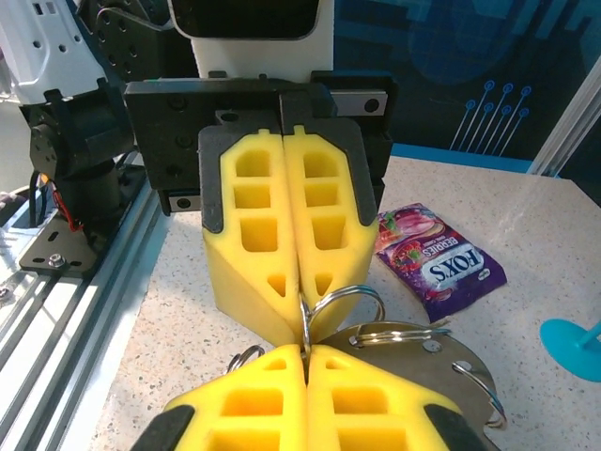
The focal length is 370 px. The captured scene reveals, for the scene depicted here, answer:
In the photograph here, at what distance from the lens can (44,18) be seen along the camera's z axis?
29.4 centimetres

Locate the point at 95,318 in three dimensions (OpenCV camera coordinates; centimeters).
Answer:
(-19.2, 8.2, 33.8)

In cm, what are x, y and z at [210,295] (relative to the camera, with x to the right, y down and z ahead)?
(-9.2, 6.7, 37.3)

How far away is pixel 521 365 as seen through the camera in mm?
368

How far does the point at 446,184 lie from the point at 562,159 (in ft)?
1.013

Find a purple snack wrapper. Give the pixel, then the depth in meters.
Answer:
(438,262), 0.418 meters

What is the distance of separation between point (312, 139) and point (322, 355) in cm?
6.6

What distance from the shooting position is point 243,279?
9.5cm

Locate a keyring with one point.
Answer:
(405, 345)

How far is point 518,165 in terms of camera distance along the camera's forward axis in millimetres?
767

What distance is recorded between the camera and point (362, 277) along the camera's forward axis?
10.5 cm

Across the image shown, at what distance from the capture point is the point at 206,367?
31.5cm

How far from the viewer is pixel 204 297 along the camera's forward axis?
0.370m

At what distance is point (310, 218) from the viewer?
0.104 metres

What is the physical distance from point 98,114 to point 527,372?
484 millimetres

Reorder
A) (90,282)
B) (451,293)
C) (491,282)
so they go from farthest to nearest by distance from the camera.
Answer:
(491,282) > (451,293) > (90,282)

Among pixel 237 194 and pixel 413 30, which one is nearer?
pixel 237 194

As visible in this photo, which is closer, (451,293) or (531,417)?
(531,417)

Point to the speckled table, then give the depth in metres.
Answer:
(177, 310), 0.354 metres

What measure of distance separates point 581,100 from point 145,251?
2.566ft
